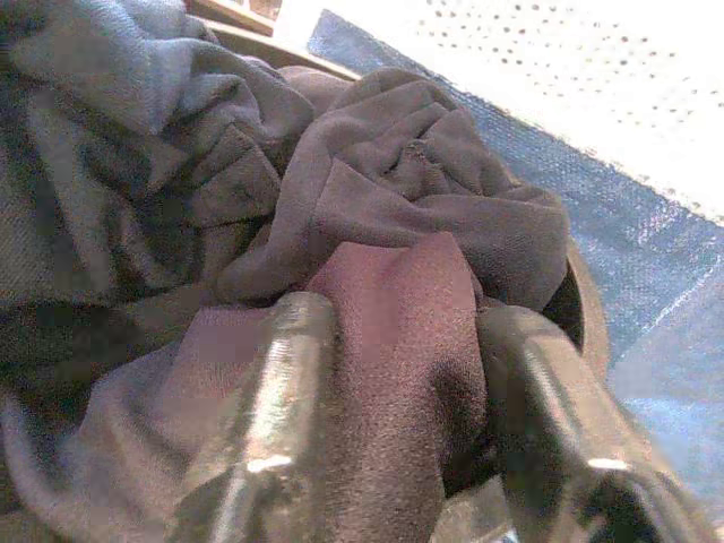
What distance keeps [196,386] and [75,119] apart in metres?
0.086

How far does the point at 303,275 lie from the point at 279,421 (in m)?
0.107

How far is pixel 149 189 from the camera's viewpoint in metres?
0.161

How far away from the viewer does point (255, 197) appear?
185 millimetres

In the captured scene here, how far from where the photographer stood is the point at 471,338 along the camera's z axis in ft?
0.280

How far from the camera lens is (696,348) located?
0.347 m

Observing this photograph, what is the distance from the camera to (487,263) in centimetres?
15.8

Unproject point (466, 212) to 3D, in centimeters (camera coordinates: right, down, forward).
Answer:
(3.6, -2.1, 16.4)

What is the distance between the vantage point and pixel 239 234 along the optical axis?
0.196 meters

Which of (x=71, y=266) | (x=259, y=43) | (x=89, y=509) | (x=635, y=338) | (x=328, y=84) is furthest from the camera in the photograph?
(x=635, y=338)

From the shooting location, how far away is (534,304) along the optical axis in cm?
17.0

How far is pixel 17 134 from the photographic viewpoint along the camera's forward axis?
0.399 ft

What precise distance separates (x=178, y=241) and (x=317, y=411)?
5.52 inches

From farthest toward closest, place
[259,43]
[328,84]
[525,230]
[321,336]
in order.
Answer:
[259,43] > [328,84] > [525,230] > [321,336]

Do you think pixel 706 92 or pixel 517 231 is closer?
pixel 517 231

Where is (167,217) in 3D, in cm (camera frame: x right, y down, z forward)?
(-7.7, -2.0, 17.6)

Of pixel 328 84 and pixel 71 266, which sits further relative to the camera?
pixel 328 84

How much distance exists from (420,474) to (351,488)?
11mm

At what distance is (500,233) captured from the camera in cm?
16.1

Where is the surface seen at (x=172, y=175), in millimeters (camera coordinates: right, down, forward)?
(-72, -35, 168)

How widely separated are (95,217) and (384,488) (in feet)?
0.385

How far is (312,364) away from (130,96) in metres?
0.109

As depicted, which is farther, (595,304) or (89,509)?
(595,304)
